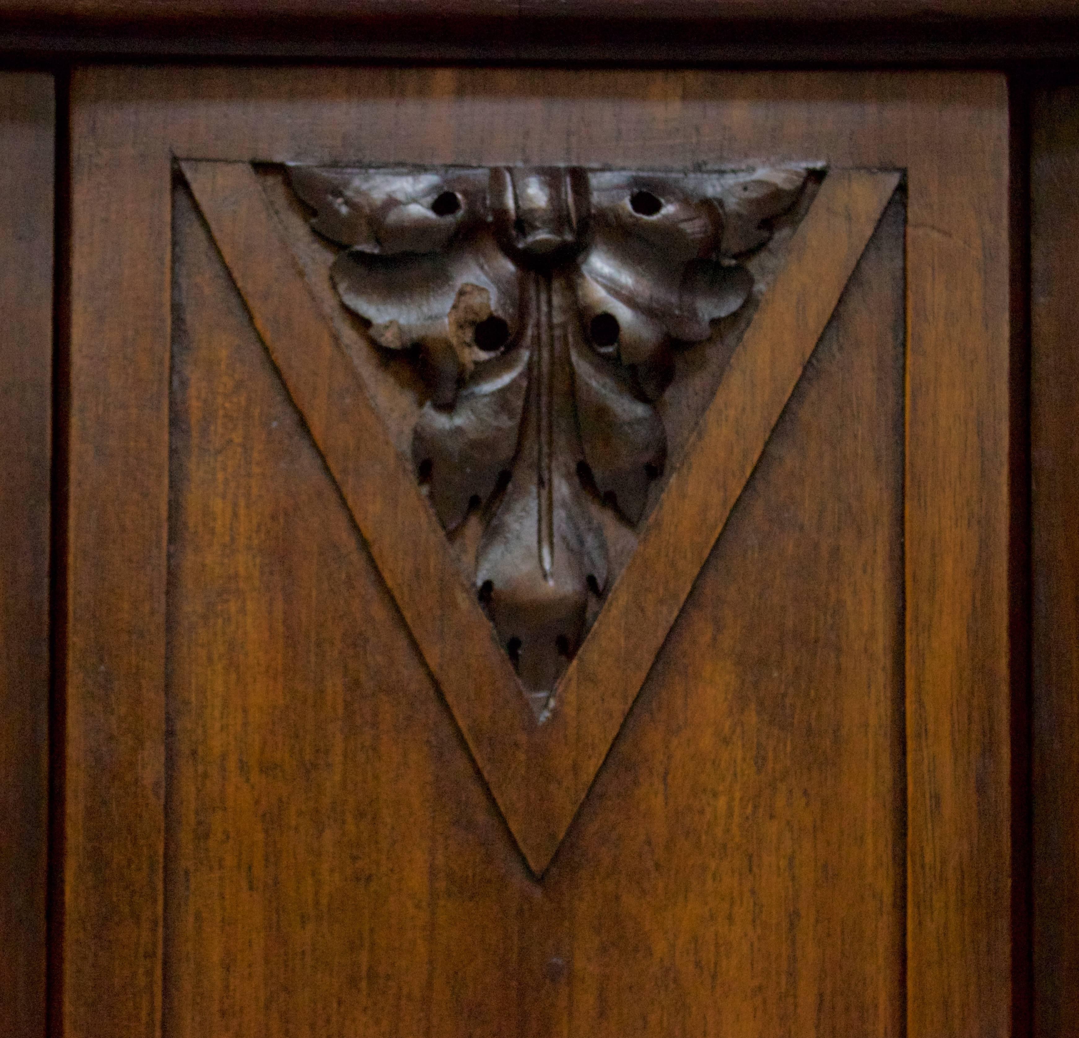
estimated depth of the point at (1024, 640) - 513 mm
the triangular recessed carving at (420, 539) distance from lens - 499 mm
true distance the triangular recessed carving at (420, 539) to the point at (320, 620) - 43 mm
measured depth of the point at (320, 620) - 499 mm
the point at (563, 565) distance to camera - 497 mm
